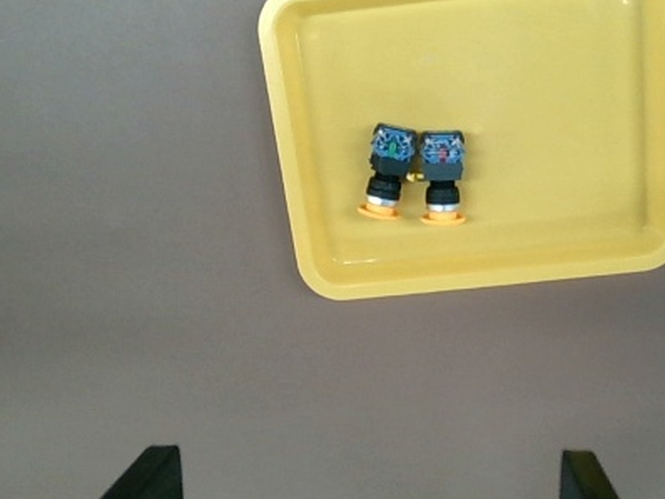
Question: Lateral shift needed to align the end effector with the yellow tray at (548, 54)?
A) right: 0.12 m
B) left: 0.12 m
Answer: A

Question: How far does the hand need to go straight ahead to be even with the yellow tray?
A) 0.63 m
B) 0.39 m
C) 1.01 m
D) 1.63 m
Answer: B

